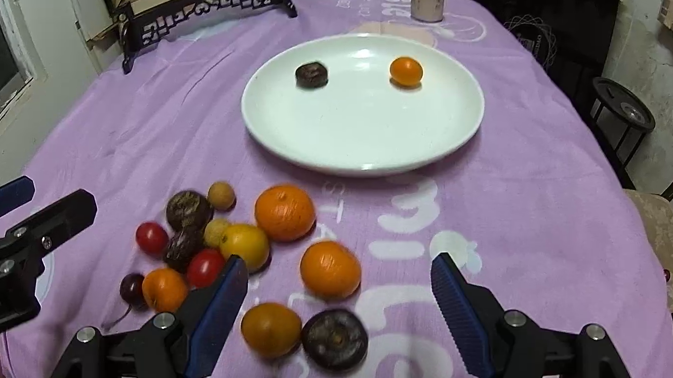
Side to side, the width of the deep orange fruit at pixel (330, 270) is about 38 mm.
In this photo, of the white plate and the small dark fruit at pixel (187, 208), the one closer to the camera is the small dark fruit.
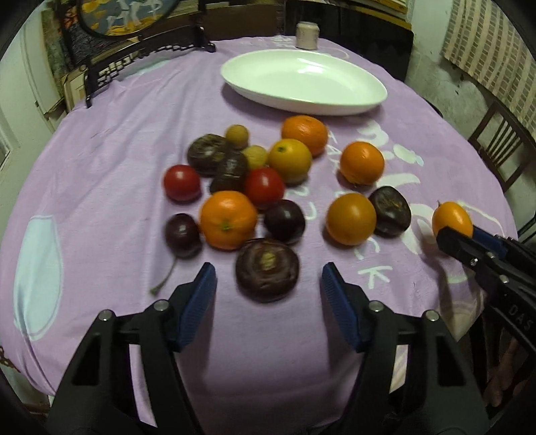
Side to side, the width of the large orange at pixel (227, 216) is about 36 mm.
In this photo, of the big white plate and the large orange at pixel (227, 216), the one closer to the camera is the large orange.
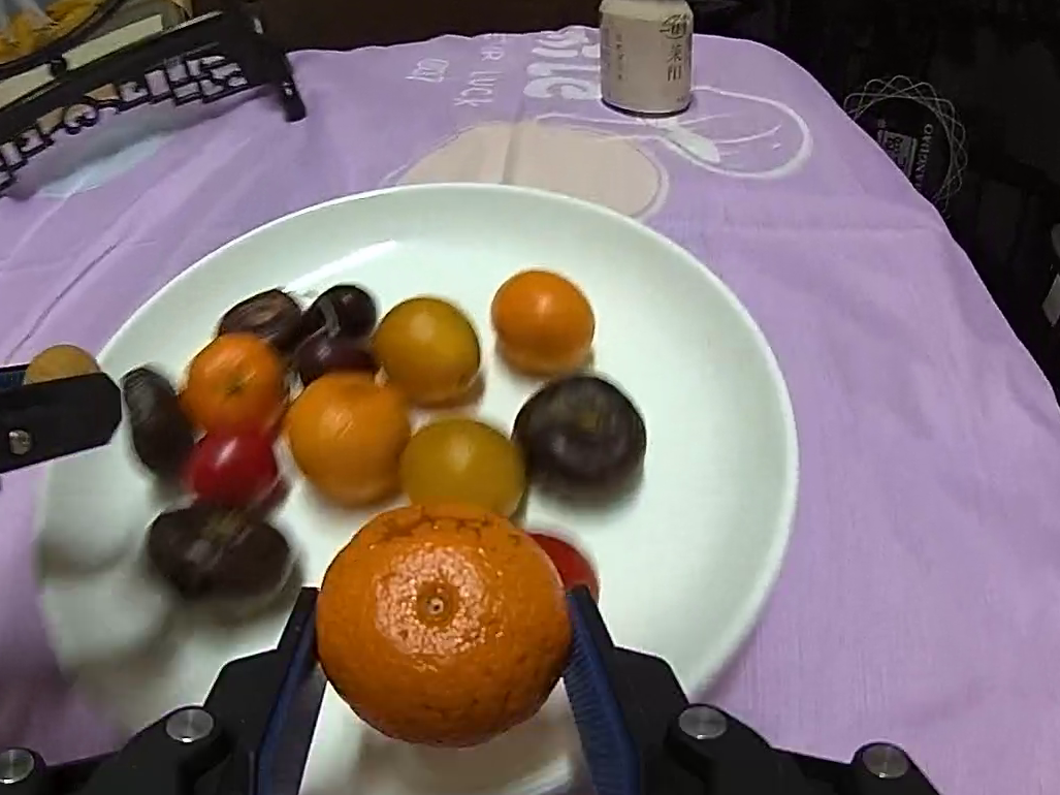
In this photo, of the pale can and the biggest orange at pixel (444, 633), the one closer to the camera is the biggest orange.
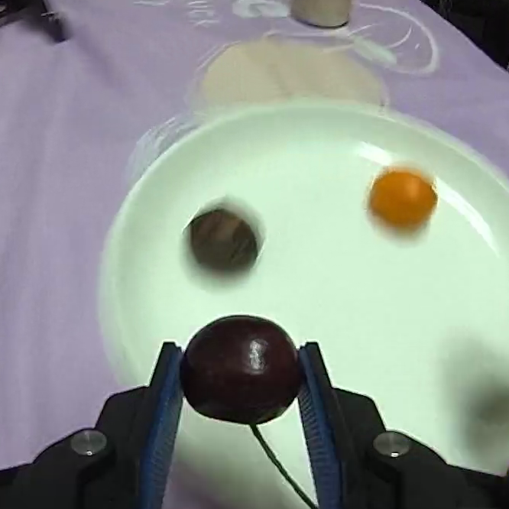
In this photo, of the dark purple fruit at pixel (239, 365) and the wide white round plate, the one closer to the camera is the dark purple fruit.
